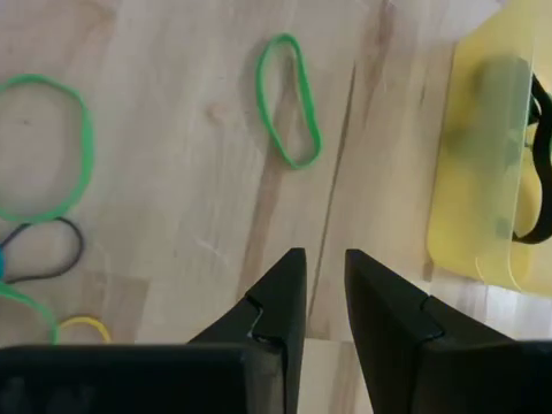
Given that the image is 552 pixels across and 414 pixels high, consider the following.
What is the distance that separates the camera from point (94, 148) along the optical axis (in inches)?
6.99

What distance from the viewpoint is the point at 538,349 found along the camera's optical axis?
0.037 metres

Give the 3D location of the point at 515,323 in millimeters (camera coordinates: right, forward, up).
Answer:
(182, 273, -89)

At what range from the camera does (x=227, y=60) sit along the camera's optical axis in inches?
7.92

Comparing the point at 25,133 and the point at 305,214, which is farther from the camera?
the point at 305,214

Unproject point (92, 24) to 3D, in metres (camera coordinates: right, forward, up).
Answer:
(-0.086, 0.179, 0.085)

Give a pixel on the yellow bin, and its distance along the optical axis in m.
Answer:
(541,150), 0.259 m

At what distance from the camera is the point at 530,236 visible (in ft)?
0.873

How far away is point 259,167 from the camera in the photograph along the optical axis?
0.205 m

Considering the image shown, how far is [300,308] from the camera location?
73mm

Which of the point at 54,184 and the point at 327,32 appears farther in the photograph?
the point at 327,32

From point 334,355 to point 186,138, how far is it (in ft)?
0.481

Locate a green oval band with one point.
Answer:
(290, 98)

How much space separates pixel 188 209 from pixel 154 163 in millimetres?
27

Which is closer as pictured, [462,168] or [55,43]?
[55,43]

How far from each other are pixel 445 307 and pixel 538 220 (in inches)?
10.14

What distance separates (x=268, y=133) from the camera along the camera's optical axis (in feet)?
0.683

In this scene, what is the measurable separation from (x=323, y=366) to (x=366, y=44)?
0.198m

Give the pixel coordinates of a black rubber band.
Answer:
[541,173]

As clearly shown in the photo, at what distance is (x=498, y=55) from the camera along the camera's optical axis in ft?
0.708
